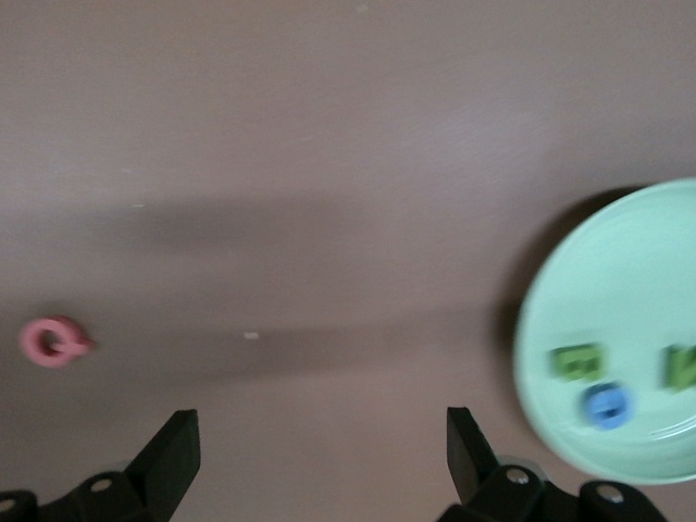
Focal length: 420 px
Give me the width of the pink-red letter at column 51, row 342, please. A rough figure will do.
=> 0.04 meters.
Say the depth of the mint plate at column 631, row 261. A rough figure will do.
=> 0.27 meters.
